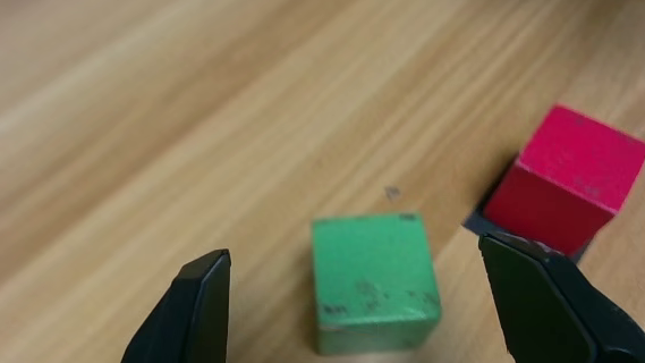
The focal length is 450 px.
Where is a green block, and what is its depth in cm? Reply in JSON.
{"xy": [375, 283], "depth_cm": 14.5}
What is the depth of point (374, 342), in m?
0.16
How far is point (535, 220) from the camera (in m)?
0.19
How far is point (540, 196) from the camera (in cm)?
17.5
